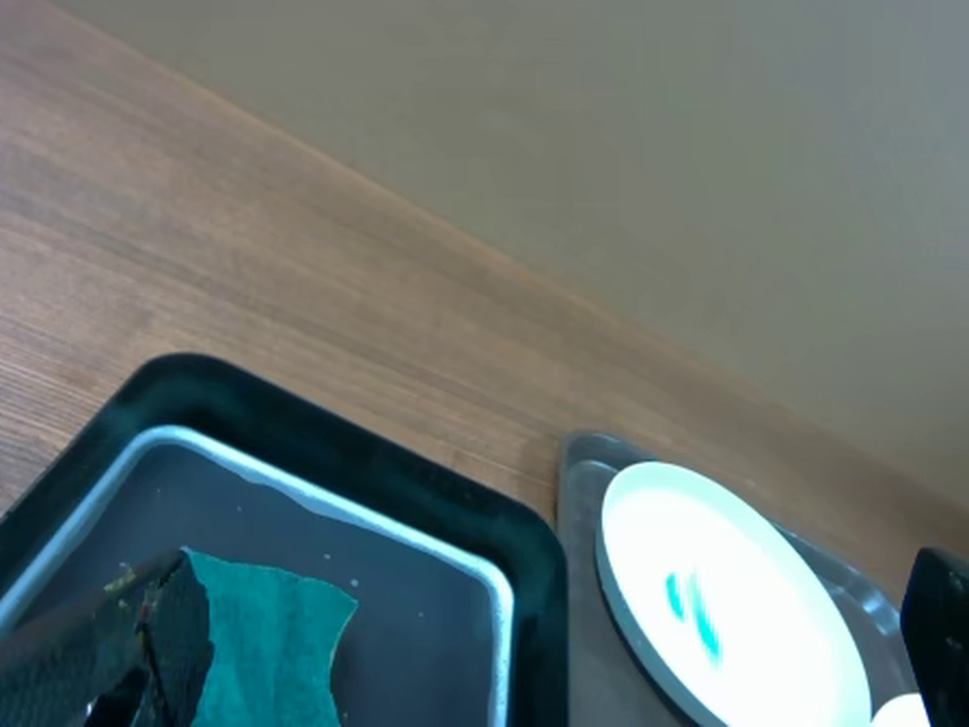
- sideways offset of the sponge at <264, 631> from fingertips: 9cm to the left.
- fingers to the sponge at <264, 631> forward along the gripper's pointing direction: 8cm.
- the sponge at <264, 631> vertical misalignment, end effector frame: 10cm down.
